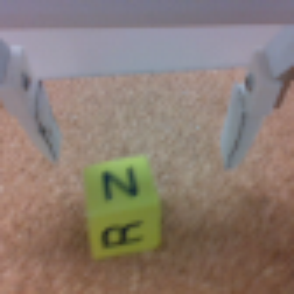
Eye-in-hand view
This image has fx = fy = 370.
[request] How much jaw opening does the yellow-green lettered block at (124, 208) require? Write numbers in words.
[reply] thirty-two millimetres
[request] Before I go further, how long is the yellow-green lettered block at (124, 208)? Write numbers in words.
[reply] forty-six millimetres
